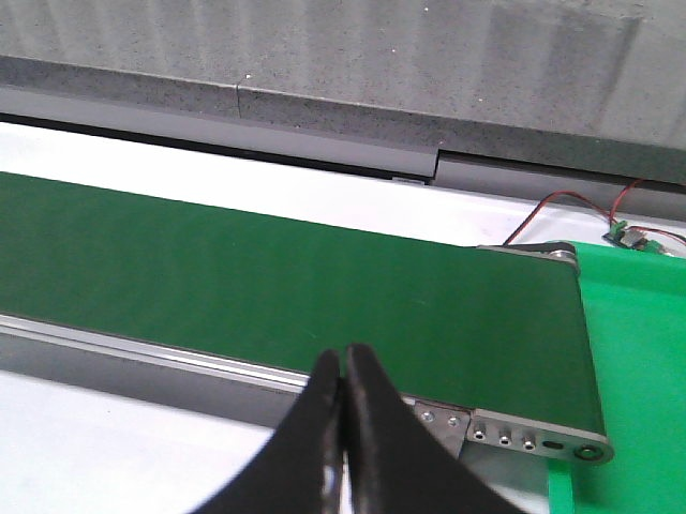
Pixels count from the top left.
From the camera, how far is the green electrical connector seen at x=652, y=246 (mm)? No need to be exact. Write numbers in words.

Four hundred eighty-four millimetres.

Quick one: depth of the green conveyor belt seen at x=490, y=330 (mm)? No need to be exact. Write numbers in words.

Three hundred forty-nine millimetres.

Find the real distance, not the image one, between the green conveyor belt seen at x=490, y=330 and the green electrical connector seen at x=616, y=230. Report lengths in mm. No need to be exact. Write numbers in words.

Two hundred thirty-one millimetres.

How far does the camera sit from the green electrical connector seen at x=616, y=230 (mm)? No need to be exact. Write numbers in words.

Five hundred millimetres.

